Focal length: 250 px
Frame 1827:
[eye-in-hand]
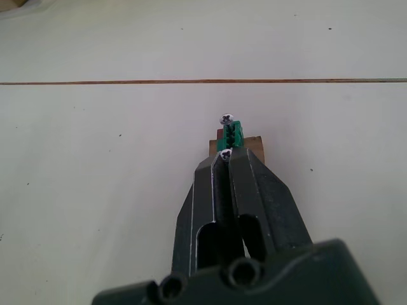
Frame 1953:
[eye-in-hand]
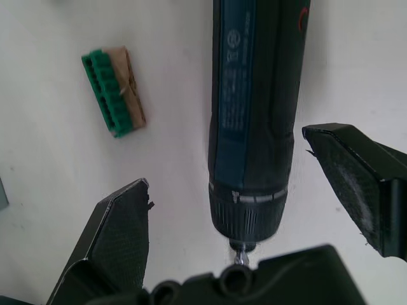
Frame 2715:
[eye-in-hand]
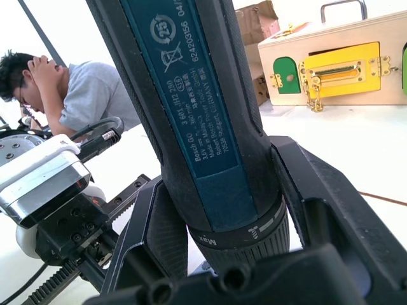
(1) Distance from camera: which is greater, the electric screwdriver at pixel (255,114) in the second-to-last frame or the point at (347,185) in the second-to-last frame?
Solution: the electric screwdriver at pixel (255,114) in the second-to-last frame
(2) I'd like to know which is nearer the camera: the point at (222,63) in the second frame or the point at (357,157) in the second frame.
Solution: the point at (357,157) in the second frame
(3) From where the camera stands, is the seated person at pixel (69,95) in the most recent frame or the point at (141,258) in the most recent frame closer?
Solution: the point at (141,258) in the most recent frame
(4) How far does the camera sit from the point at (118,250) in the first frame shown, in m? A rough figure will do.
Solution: 0.12 m
